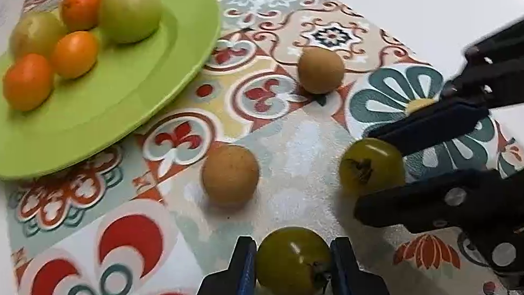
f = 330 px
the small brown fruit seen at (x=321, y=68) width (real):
0.027 metres
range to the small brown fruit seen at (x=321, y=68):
0.176 metres
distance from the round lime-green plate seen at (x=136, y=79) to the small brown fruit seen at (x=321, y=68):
0.119 metres
